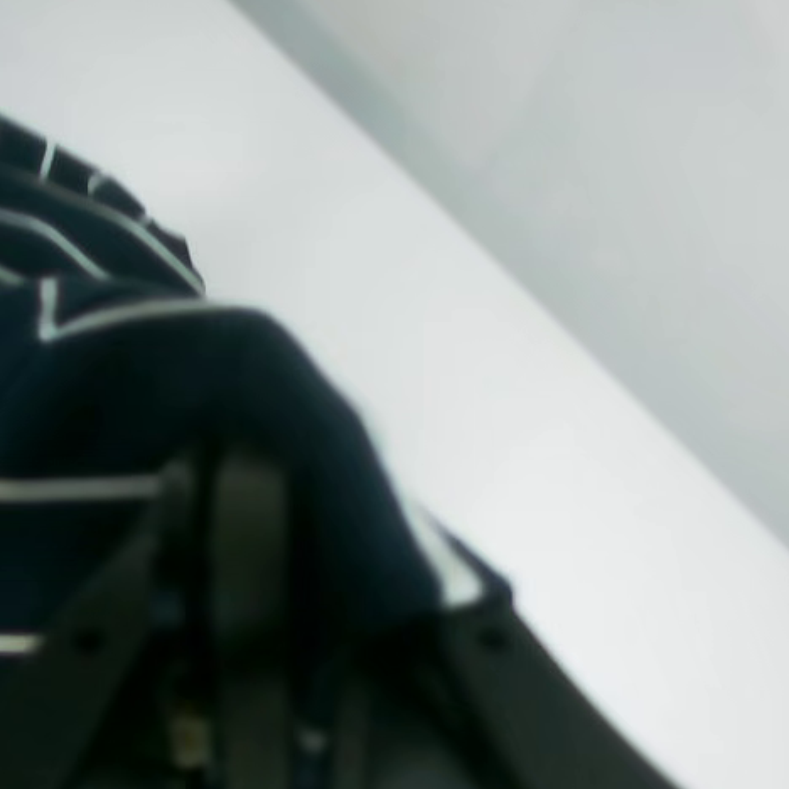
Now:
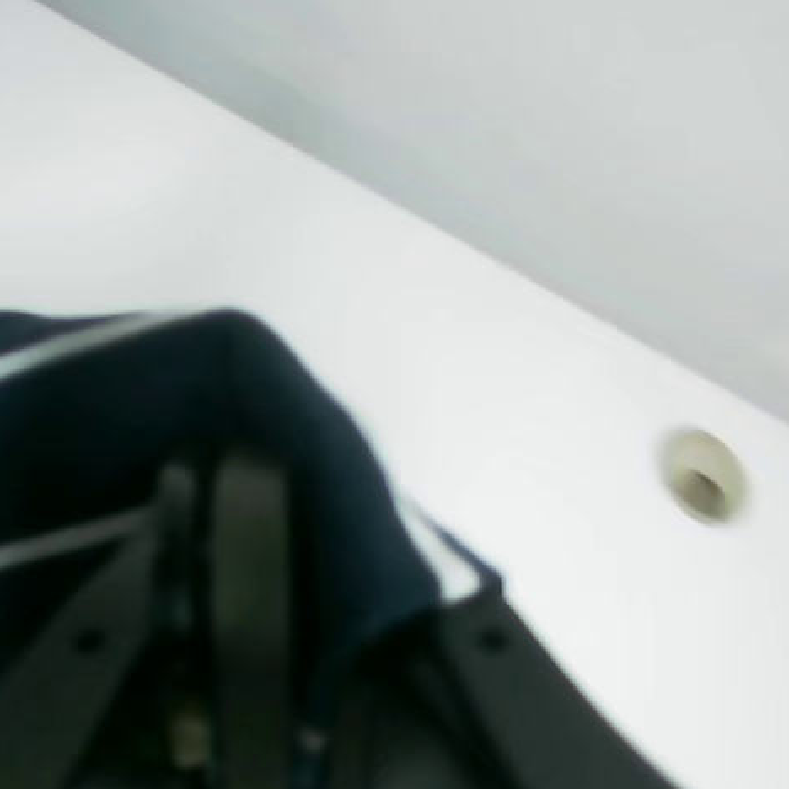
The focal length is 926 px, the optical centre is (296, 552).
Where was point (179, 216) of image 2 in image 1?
[487, 413]
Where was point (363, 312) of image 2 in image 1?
[632, 547]
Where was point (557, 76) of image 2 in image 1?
out of view
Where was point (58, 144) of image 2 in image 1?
[396, 319]
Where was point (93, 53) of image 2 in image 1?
[441, 239]
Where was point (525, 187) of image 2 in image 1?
out of view
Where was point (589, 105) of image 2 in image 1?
out of view
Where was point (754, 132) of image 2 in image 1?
out of view
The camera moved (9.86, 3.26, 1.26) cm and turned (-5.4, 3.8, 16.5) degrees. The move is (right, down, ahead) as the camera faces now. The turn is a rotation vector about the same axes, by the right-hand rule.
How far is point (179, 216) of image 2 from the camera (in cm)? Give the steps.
In image 1: (487, 413)
Lens distortion: small
With the camera's turn undone = (487, 413) rotated by (5.4, -3.8, -16.5) degrees = (368, 284)
Shift in x = 368 - 179 = 189 px
Pixels from centre = 368 - 296 = 72 px
Depth = (focal length * move right - pixels from centre * move ahead) / shift = (926 * 9.86 - 72 * 1.26) / 189 = (9130.36 - 90.72) / 189 = 9039.64 / 189 = 47.8 cm
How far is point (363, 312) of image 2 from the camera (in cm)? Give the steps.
In image 1: (632, 547)
Lens distortion: small
With the camera's turn undone = (632, 547) rotated by (5.4, -3.8, -16.5) degrees = (540, 376)
Shift in x = 540 - 363 = 177 px
Pixels from centre = 540 - 296 = 244 px
Depth = (focal length * move right - pixels from centre * move ahead) / shift = (926 * 9.86 - 244 * 1.26) / 177 = (9130.36 - 307.44) / 177 = 8822.92 / 177 = 49.8 cm
